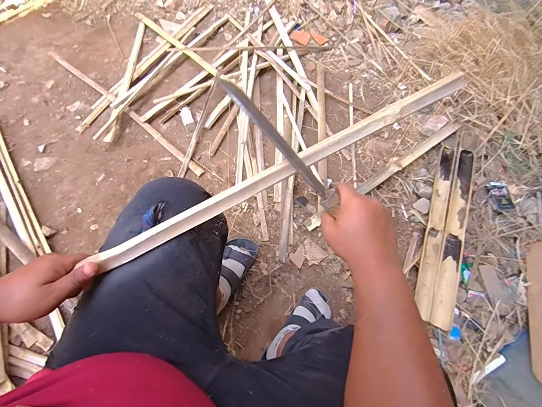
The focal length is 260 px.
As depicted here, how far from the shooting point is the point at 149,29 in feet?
4.11

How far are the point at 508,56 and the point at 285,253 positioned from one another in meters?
1.28

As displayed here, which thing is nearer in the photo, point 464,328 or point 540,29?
point 464,328

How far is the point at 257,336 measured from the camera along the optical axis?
742 mm

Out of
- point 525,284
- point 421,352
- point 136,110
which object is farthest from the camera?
point 136,110

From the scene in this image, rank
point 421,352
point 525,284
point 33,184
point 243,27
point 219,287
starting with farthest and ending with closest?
point 243,27 > point 33,184 > point 525,284 > point 219,287 > point 421,352

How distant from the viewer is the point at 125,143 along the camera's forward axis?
98.4 cm

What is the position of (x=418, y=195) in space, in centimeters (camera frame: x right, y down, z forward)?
(54.3, -3.0, 94.0)

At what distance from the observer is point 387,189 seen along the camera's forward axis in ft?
3.11

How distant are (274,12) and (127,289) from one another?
1.44 m

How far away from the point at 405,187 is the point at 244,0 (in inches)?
49.28

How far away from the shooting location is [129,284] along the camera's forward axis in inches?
14.53

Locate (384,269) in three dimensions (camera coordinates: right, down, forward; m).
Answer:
(0.132, 0.076, 0.298)

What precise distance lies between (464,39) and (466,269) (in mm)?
1013

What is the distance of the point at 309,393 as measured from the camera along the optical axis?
325mm

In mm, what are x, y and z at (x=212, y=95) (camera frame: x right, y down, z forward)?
(-234, -433, 1030)

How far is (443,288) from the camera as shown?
780 mm

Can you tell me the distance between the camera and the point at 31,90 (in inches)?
42.76

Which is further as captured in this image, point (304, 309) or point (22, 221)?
point (22, 221)

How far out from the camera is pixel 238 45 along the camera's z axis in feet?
3.90

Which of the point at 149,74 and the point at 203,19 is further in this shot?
the point at 203,19

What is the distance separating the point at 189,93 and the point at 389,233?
1016mm

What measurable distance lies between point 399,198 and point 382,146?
9.51 inches
